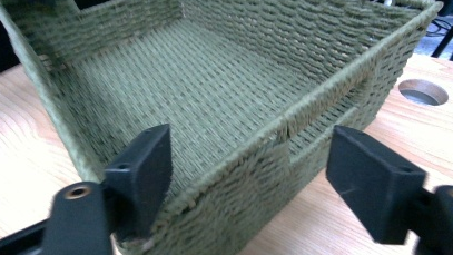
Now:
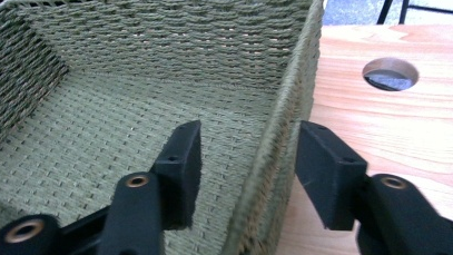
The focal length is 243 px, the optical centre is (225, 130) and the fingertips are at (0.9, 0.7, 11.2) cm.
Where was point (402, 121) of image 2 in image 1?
[424, 126]
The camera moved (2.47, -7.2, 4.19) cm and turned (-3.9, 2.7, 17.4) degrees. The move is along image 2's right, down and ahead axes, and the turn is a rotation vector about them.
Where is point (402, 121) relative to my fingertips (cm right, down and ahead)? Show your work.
Match in image 1: (424, 126)
Lens distortion: small
Without the rotation = (424, 126) rotated by (3.9, -2.7, -17.4) degrees = (395, 54)
Parallax in y = 54 - 121 = -67 px
Pixels from centre = 54 - 130 = -76 px
Depth = (focal length × move down - pixels from centre × move ahead) / parallax = (243 × (-7.2) - (-76) × 4.19) / (-67) = (-1749.6 - (-318.44)) / (-67) = -1431.16 / (-67) = 21.4 cm
Right of the camera ≈ 15.8 cm
Down from the camera ≈ -0.7 cm
Offset = (right, down, depth) - fingertips = (15.8, -0.7, 21.4) - (0.9, 0.7, 11.2) = (14.9, -1.4, 10.2) cm
Between the fingers? no
